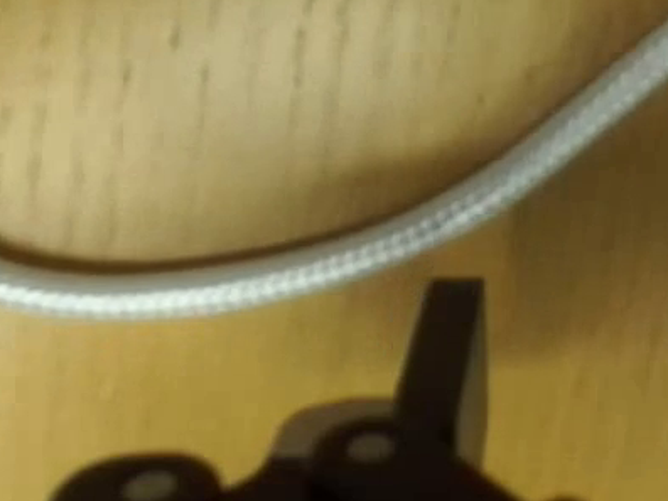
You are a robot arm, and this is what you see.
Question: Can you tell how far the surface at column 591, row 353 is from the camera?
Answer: It's about 17.3 cm away.

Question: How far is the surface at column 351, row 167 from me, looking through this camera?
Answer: The camera is 17.0 cm from the surface at column 351, row 167.

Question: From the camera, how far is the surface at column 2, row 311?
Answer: 18.6 cm from the camera.

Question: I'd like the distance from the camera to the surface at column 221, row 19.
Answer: It's 16.6 cm away.

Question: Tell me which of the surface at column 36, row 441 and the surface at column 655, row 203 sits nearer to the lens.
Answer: The nearer one is the surface at column 655, row 203.

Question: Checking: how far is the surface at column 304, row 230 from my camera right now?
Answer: Around 17.4 cm.

